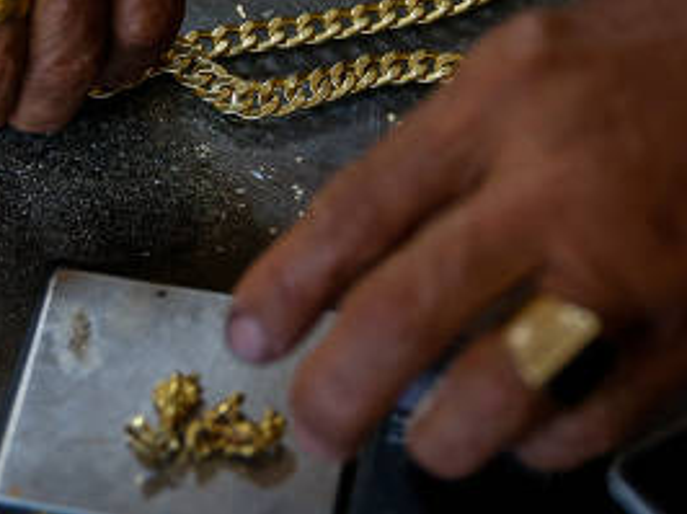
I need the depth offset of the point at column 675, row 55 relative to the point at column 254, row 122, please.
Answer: I'd say -136 mm.
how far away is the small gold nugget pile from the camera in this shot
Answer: Around 529 mm.
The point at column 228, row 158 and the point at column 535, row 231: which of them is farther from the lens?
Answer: Looks like the point at column 228, row 158.
